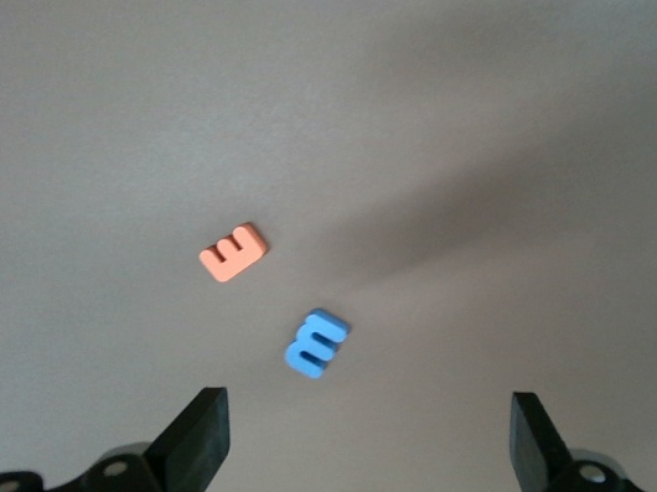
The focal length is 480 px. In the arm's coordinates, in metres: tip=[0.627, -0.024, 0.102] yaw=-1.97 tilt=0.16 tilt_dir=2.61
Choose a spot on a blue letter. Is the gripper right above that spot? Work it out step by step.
Blue letter: at (317, 342)
Going straight down, the gripper lands at: (386, 296)
Gap right in the picture ≈ -0.039 m
Gap up in the picture ≈ -0.024 m
Picture right, in the arm's axes = (cos(yaw), sin(yaw)) = (cos(-1.97), sin(-1.97)) = (-0.389, -0.921)
Picture up, in the arm's axes = (-sin(yaw), cos(yaw)) = (0.921, -0.389)
Move = gap right × picture right + gap up × picture up = -0.039 × (-0.389, -0.921) + (-0.024) × (0.921, -0.389) = (-0.007, 0.045) m
Goal = tip + move = (0.627, -0.024) + (-0.007, 0.045) = (0.620, 0.021) m
Distance to move = √((-0.007)² + 0.045²) = 0.046 m
Lined up (within 0.02 m)? 0.046 ≥ 0.02, so no
